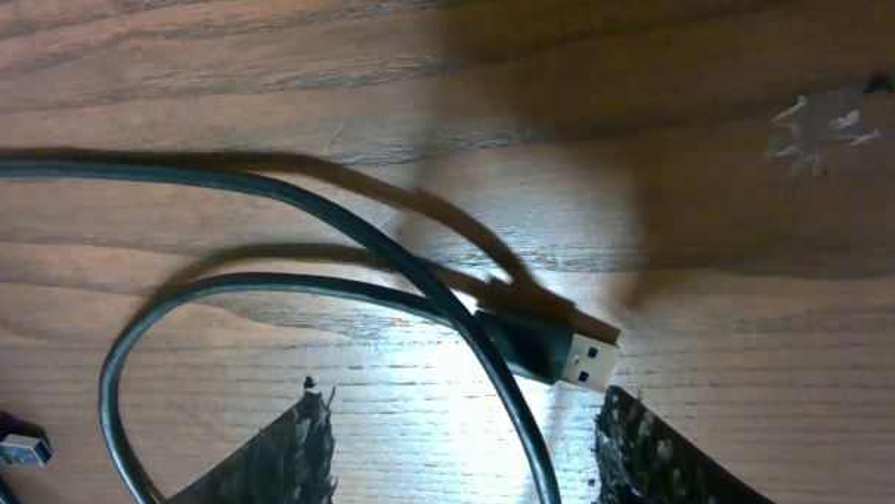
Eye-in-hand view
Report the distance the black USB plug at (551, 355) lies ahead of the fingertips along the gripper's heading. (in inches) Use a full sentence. The approach-axis offset between the TCP and the black USB plug at (551, 355) is 0.9 inches.
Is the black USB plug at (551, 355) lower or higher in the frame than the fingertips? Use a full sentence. The black USB plug at (551, 355) is higher in the frame.
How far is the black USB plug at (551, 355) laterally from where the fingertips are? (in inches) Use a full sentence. Lining my fingers up with the black USB plug at (551, 355) takes a sideways move of 0.9 inches right.
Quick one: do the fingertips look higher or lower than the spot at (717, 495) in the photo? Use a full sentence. In the photo, the fingertips appear higher than the spot at (717, 495).
